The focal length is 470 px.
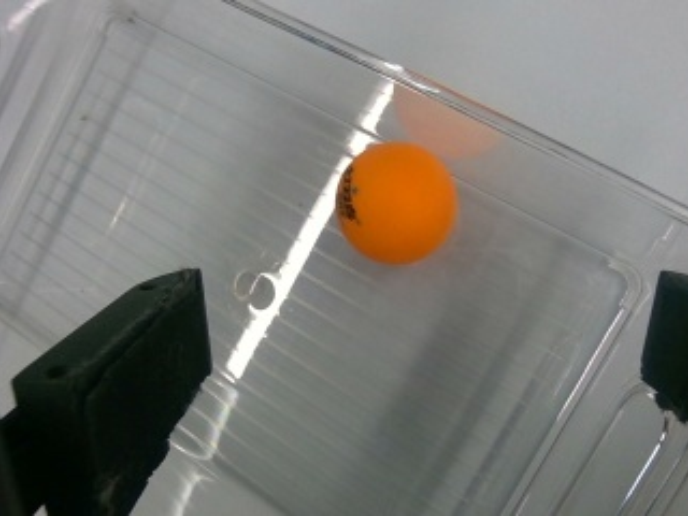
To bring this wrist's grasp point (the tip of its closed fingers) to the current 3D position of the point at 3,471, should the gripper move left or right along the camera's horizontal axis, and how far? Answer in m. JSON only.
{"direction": "left", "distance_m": 0.057}

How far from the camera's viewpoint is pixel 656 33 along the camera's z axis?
0.153 metres

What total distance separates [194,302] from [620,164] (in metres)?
0.148

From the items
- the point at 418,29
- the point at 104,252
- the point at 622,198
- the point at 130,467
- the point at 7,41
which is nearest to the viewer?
the point at 130,467

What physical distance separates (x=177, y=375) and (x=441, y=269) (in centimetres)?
11.3

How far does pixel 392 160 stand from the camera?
5.40 inches

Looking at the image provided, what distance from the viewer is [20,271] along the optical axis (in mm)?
227

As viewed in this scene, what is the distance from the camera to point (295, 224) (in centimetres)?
18.8

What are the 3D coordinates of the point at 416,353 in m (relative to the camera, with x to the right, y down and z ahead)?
(0.027, 0.036, 0.173)

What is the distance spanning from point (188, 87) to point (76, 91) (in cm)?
5.7

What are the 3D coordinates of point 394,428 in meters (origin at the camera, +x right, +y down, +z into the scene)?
(0.019, 0.065, 0.175)

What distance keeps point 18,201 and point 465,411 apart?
221mm

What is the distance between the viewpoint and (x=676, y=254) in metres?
0.149

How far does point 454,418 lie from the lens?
0.169m

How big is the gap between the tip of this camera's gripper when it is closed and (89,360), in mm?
72

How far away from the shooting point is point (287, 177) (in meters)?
0.190

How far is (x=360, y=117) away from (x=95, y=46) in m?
0.130

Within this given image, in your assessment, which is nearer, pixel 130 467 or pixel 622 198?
pixel 130 467

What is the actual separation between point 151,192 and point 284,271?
0.232 ft

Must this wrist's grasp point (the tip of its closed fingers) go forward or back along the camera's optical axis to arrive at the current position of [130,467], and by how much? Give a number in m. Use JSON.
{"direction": "back", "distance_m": 0.044}

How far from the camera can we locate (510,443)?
0.163m

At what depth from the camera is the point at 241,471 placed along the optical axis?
0.628ft

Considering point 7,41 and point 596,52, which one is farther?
point 7,41

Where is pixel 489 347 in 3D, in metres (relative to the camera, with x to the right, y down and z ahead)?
(0.053, 0.033, 0.166)

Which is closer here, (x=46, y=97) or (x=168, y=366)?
(x=168, y=366)

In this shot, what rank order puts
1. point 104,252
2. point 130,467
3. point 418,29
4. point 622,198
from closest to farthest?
point 130,467 < point 622,198 < point 418,29 < point 104,252

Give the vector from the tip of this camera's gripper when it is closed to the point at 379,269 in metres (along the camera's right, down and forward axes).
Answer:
(-0.006, -0.002, 0.067)
